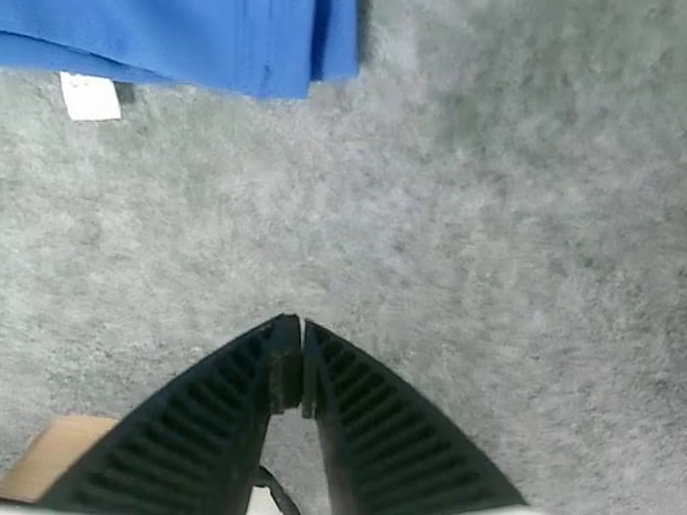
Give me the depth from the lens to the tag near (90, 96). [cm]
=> 17.4 centimeters
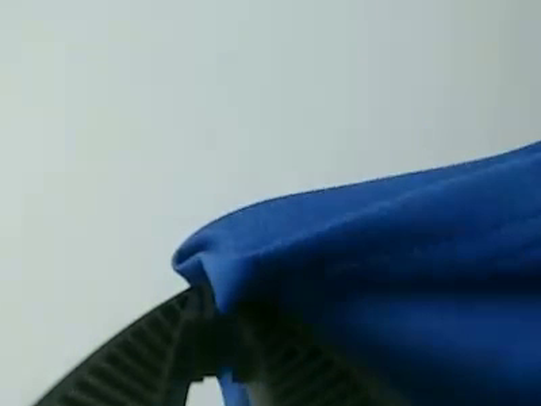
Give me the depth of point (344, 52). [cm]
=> 54.0 centimeters
